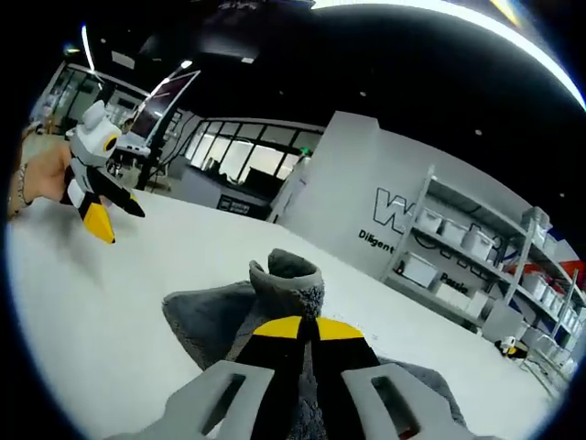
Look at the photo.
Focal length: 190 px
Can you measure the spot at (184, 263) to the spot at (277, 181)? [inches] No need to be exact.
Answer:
139
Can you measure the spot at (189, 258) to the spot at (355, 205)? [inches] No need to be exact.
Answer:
99
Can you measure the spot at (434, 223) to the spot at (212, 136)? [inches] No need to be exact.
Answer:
239
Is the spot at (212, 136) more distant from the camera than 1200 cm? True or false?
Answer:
False
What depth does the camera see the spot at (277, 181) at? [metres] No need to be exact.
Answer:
3.65
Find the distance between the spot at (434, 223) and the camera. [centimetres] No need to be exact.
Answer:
175
